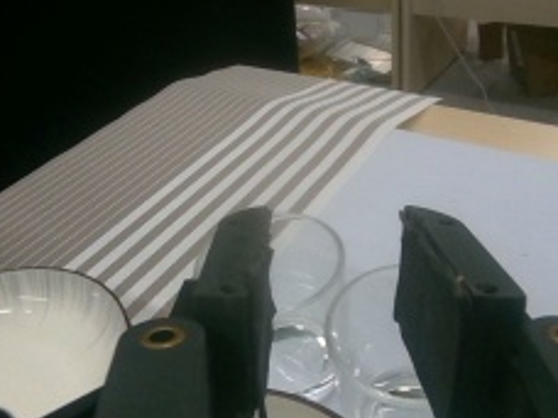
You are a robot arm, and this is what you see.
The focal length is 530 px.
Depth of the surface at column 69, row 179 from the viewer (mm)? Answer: About 519 mm
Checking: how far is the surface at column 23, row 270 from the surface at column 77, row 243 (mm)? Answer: About 98 mm
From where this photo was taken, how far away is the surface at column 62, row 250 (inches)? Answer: About 17 in
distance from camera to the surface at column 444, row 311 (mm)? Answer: About 79 mm
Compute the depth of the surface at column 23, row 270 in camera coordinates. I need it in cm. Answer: About 34 cm
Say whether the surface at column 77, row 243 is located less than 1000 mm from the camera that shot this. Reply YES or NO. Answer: YES
